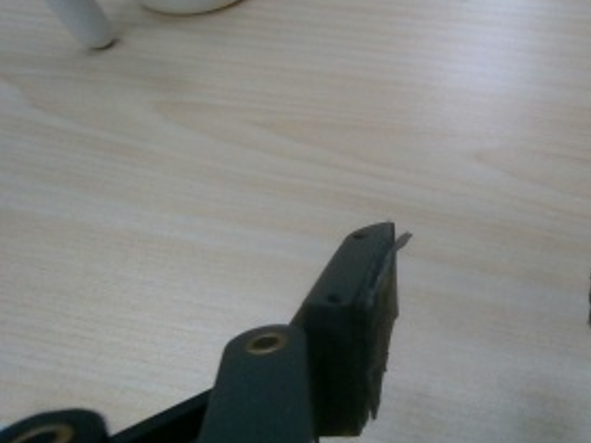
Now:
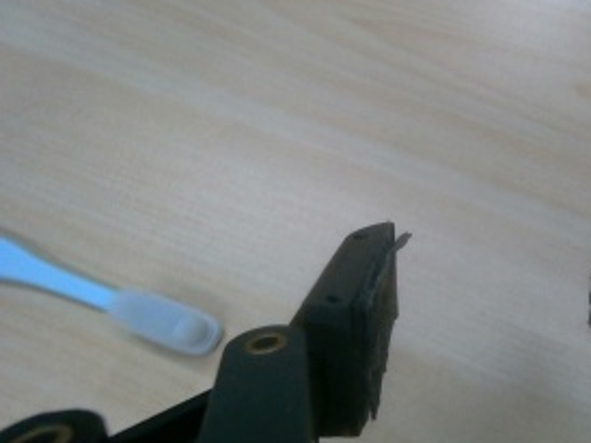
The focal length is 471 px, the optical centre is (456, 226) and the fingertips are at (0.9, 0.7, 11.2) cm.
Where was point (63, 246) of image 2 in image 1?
out of view
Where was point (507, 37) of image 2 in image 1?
[404, 120]
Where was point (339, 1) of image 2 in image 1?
[242, 108]
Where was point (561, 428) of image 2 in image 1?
out of view
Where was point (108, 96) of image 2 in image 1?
out of view
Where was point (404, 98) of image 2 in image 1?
[306, 186]
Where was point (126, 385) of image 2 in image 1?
out of view
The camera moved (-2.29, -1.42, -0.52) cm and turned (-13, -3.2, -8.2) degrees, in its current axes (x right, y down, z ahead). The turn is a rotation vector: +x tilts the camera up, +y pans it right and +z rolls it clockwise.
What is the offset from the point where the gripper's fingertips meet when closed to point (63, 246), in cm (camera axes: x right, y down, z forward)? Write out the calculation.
Same point in image 1: out of view, so can't triangulate
Depth ≈ 15.7 cm
Right of the camera ≈ -13.3 cm
Down from the camera ≈ 0.7 cm
From the fingertips = (right, down, depth) − fingertips = (-13.3, 0.7, 15.7) − (0.9, 0.7, 11.2) = (-14.2, 0.0, 4.5) cm
Is that point where the fingertips would close? no
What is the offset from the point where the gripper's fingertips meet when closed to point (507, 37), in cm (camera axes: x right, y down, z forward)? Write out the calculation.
Same point in image 1: (404, 120)
Lens distortion: small
Corrected for the turn = (404, 120) rotated by (13, 3.2, 8.2) degrees = (452, -5)
Parallax in x = 452 − 507 = -55 px
Pixels from centre = 452 − 456 = -4 px
Depth = (focal length × move right − pixels from centre × move ahead) ÷ parallax = (471 × (-2.29) − (-4) × (-0.52)) ÷ (-55) = (-1078.59 − 2.08) ÷ (-55) = -1080.67 ÷ (-55) = 19.6 cm
Right of the camera = (x − centre x) × depth ÷ focal length = (507 − 456) × 19.6 ÷ 471 = 2.1 cm
Down from the camera = (y − centre y) × depth ÷ focal length = (37 − 226) × 19.6 ÷ 471 = -7.9 cm
From the fingertips = (right, down, depth) − fingertips = (2.1, -7.9, 19.6) − (0.9, 0.7, 11.2) = (1.2, -8.6, 8.4) cm
Is that point where the fingertips would close? no
